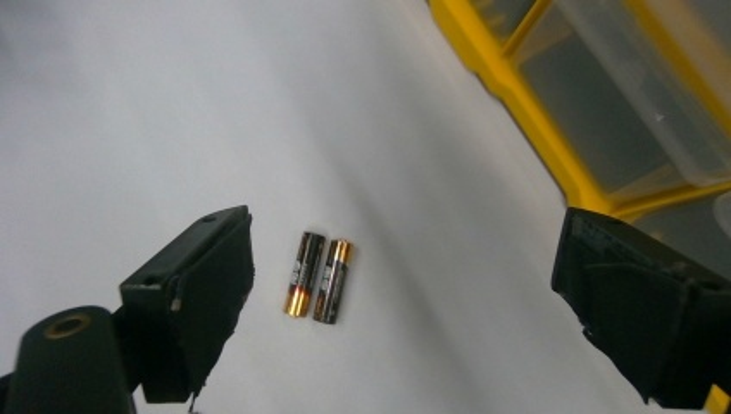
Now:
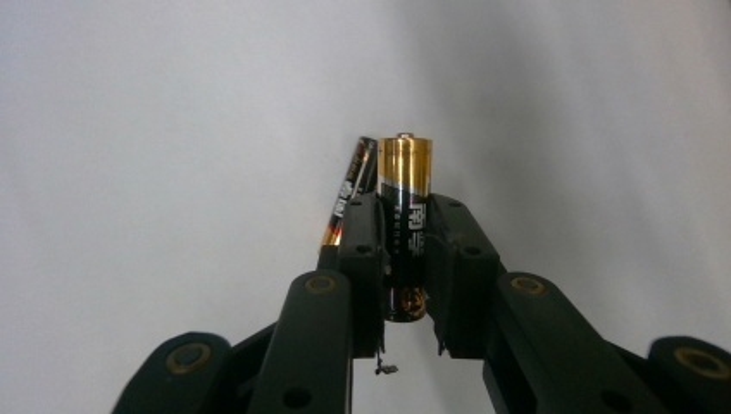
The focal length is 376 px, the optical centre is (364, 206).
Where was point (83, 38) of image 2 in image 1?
[120, 193]
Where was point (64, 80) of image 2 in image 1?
[106, 220]
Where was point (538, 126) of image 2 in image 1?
[419, 212]
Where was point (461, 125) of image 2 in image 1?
[369, 217]
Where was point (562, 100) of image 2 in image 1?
[431, 194]
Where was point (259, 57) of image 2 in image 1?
[235, 191]
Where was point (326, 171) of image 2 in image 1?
[284, 258]
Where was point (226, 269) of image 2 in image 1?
hidden
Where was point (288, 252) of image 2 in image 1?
[262, 317]
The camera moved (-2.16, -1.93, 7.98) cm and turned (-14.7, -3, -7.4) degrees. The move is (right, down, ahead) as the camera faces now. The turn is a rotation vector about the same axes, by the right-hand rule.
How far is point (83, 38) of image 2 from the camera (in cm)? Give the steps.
Match in image 1: (120, 193)
Lens distortion: small
Corrected for the turn = (120, 193) rotated by (14.7, 3, 7.4) degrees = (145, 64)
Parallax in x = 145 - 83 = 62 px
Pixels from centre = 145 - 364 = -219 px
Depth = (focal length * move right - pixels from centre * move ahead) / parallax = (376 * (-2.16) - (-219) * 7.98) / 62 = (-812.16 - (-1747.62)) / 62 = 935.46 / 62 = 15.1 cm
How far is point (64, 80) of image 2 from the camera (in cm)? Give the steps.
Match in image 1: (106, 220)
Lens distortion: small
Corrected for the turn = (106, 220) rotated by (14.7, 3, 7.4) degrees = (132, 91)
Parallax in x = 132 - 64 = 68 px
Pixels from centre = 132 - 364 = -232 px
Depth = (focal length * move right - pixels from centre * move ahead) / parallax = (376 * (-2.16) - (-232) * 7.98) / 68 = (-812.16 - (-1851.36)) / 68 = 1039.2 / 68 = 15.3 cm
